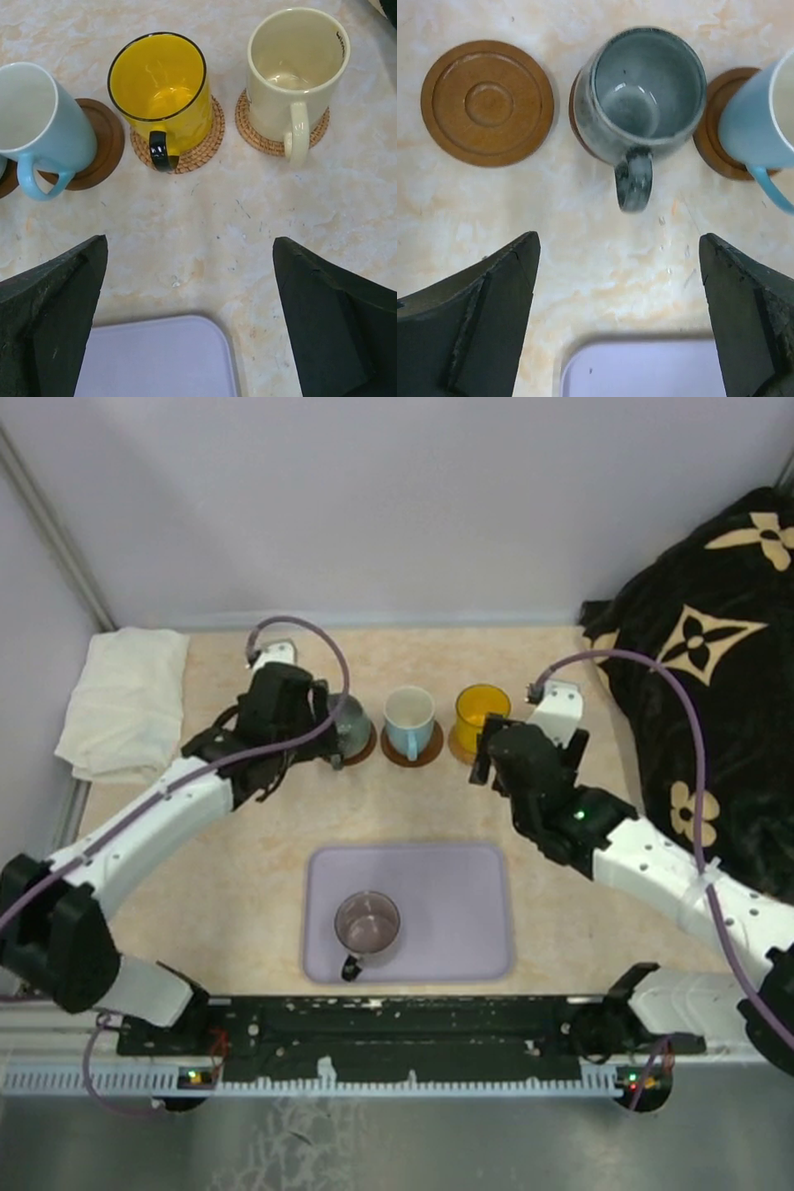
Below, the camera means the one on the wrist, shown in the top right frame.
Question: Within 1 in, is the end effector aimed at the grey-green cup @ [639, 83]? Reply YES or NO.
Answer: NO.

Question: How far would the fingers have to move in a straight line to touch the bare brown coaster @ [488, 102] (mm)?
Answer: Estimated at 211 mm.

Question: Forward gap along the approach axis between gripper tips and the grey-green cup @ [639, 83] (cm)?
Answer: Estimated 19.4 cm.

